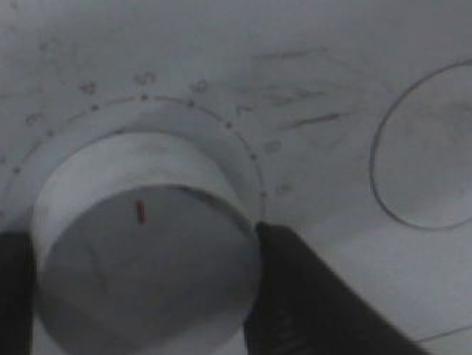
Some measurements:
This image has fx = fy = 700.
<question>How far forward is the round button seen at column 455, row 143, measured from the fingertips along where the gripper points, in centimeters? No need to be exact. Number only.</question>
<answer>2</answer>
<question>what depth is the round white dial seen at column 151, row 296 at
[centimeters] No need to be exact. Number only.</question>
<answer>11</answer>
<question>Should the TCP slide left or right to align with the round button seen at column 455, row 143?</question>
<answer>right</answer>
<question>tell me up or down in the wrist image to point at the round button seen at column 455, row 143</question>
<answer>up</answer>
